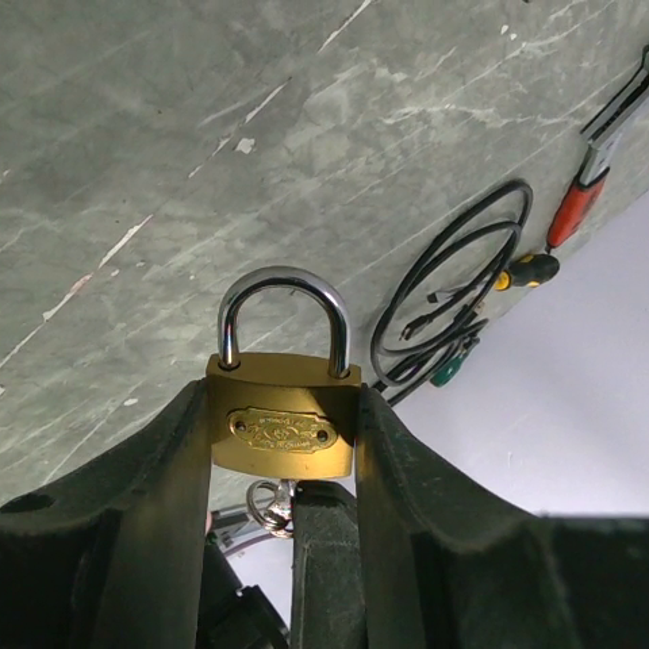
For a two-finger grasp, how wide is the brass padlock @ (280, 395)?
3.6 cm.
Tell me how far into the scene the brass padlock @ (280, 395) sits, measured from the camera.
13.6 cm.
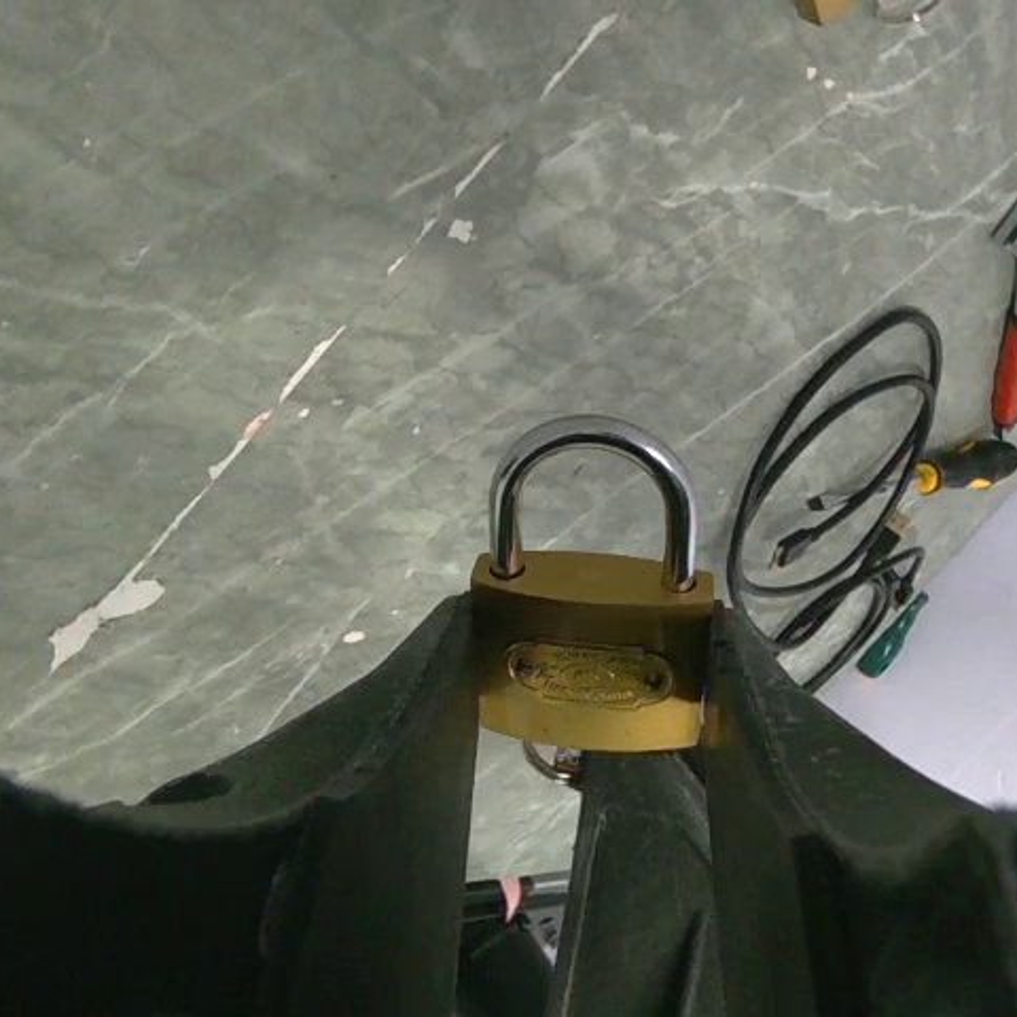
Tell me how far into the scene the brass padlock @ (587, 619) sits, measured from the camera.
13.5 cm.
